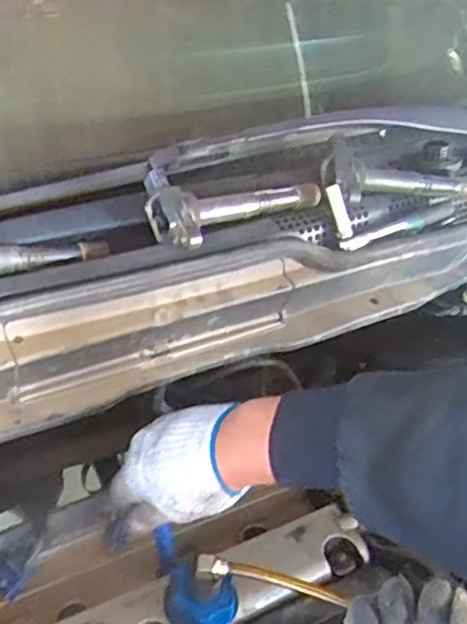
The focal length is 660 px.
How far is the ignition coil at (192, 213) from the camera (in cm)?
58.7
